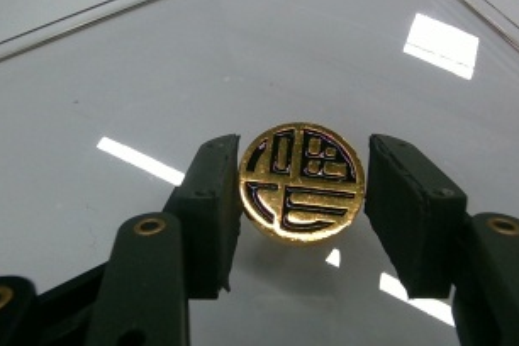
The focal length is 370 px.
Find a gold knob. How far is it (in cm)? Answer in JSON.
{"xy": [302, 184], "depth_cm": 9.1}
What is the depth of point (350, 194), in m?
0.089
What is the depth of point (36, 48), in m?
0.167
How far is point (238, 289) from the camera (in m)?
0.116
